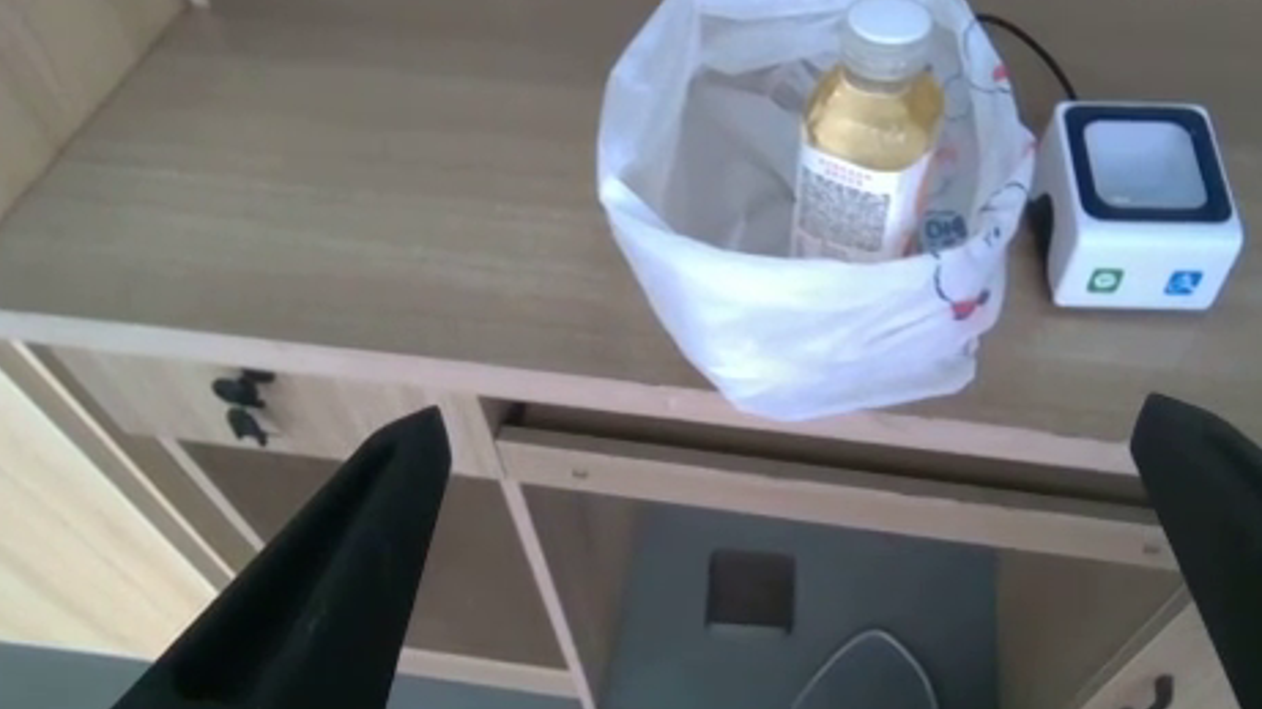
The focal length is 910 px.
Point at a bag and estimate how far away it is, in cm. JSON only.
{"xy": [822, 335], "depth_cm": 42.2}
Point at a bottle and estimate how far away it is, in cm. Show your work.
Location: (871, 124)
Edges: (803, 121), (936, 135)
Apparent span = √((936 - 803)² + (135 - 121)²) = 134 px
Actual span ≈ 6.1 cm
Distance = focal length · actual span / apparent span = 910 · 6.1 / 134 = 41.4 cm
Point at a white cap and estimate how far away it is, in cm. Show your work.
Location: (888, 26)
Edges: (844, 38), (926, 38)
Apparent span = 926 - 844 = 82 px
Actual span ≈ 3.4 cm
Distance = focal length · actual span / apparent span = 910 · 3.4 / 82 = 37.7 cm
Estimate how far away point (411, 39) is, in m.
0.680
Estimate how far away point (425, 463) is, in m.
0.122
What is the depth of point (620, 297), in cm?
53.2
